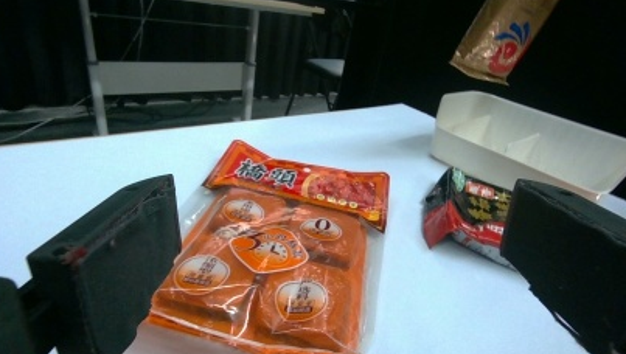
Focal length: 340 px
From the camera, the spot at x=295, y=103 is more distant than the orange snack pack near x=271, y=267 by 2371 millimetres.
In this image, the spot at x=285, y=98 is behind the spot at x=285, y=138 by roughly 2178 millimetres.
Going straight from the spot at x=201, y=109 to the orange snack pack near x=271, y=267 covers 2131 millimetres.
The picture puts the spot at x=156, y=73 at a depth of 1609 millimetres.
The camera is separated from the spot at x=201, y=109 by 2182 millimetres.
